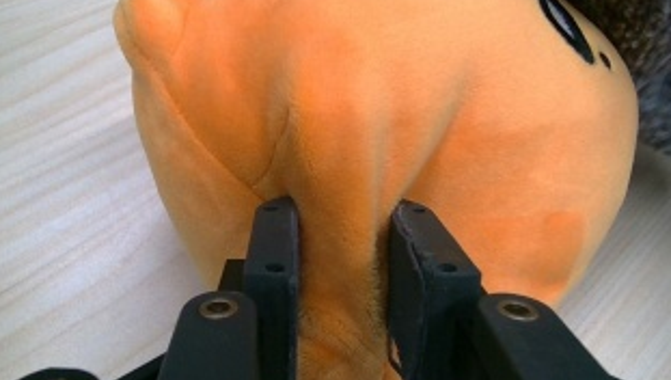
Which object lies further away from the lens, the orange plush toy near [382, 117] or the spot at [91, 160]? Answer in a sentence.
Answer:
Of the orange plush toy near [382, 117] and the spot at [91, 160], the one farther from the camera is the spot at [91, 160].
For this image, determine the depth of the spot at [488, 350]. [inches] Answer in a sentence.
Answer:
Measured from the camera, the spot at [488, 350] is 3 inches away.
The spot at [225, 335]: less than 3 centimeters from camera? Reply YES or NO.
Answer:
NO
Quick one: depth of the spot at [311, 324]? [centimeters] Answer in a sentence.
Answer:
In this image, the depth of the spot at [311, 324] is roughly 9 centimeters.
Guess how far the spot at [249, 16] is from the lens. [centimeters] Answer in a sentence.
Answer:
The estimated depth of the spot at [249, 16] from the camera is 10 centimeters.
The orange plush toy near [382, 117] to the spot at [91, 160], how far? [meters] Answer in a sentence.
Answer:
The Euclidean distance from the orange plush toy near [382, 117] to the spot at [91, 160] measures 0.13 meters.
